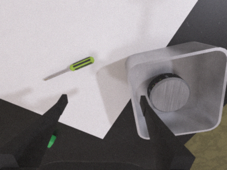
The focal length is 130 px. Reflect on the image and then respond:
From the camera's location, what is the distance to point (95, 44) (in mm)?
270

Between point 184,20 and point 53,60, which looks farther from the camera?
point 53,60

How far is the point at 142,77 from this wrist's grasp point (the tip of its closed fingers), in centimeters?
15.5

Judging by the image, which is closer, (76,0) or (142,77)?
(76,0)

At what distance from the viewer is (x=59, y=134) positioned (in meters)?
0.380

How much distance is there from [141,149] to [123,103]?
0.177 metres

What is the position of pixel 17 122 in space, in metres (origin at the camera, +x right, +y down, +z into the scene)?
(-0.265, 0.104, 0.364)

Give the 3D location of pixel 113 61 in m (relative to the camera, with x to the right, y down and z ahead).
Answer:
(0.000, -0.051, 0.285)

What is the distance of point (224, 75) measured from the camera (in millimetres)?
219

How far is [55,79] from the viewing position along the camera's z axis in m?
0.306

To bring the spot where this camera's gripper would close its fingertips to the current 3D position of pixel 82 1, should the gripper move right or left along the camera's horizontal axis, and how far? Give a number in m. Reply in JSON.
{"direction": "left", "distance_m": 0.043}

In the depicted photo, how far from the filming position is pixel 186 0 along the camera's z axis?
23.5 centimetres

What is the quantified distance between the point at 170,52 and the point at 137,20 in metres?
0.088

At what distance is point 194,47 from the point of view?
0.223 meters

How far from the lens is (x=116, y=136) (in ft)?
1.244

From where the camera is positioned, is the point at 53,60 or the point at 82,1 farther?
the point at 53,60

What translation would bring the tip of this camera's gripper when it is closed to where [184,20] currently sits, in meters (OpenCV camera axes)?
(0.147, -0.140, 0.083)

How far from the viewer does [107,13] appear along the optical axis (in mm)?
246

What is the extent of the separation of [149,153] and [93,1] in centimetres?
42.5

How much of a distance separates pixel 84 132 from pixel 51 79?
17.4cm

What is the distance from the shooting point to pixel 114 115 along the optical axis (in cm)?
34.6

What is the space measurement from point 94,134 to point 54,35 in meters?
0.277

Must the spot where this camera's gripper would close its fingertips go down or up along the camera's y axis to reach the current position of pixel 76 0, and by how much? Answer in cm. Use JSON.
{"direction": "up", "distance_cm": 17.2}

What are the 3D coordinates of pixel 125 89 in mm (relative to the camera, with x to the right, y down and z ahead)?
(29, 10, 313)

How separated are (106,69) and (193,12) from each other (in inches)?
7.83
